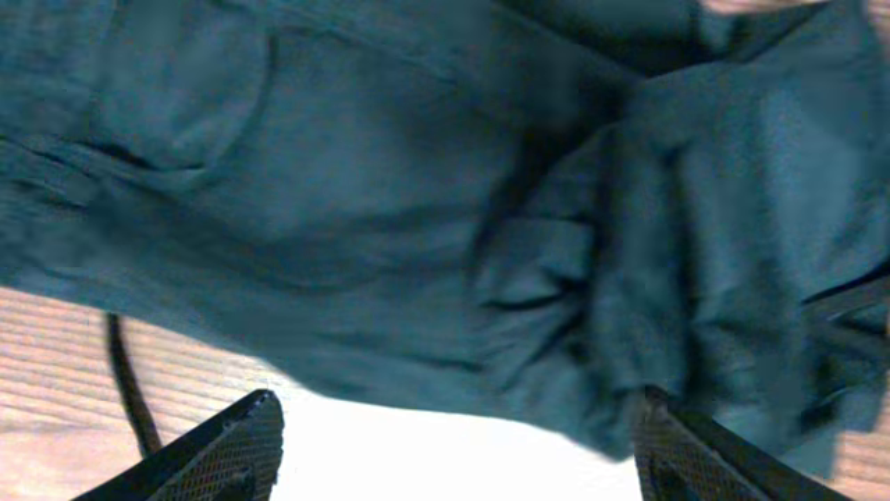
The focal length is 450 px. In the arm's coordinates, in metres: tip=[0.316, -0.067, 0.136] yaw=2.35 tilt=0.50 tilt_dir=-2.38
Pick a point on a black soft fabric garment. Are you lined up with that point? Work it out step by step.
Black soft fabric garment: pixel (508, 208)
Where the gripper would land: (442, 326)
Offset right in the image ≈ 0.034 m
Offset up in the image ≈ 0.062 m
Image right, in the arm's axes = (cos(yaw), sin(yaw)) = (cos(2.35), sin(2.35)) = (-0.703, 0.711)
Image up, in the arm's axes = (-sin(yaw), cos(yaw)) = (-0.711, -0.703)
Move = offset right × image right + offset up × image up = 0.034 × (-0.703, 0.711) + 0.062 × (-0.711, -0.703) = (-0.068, -0.019) m
New position = tip + move = (0.316, -0.067) + (-0.068, -0.019) = (0.248, -0.086) m
Length of the move = √((-0.068)² + (-0.019)²) = 0.071 m
Lined up (within 0.02 m)? 0.071 ≥ 0.02, so no
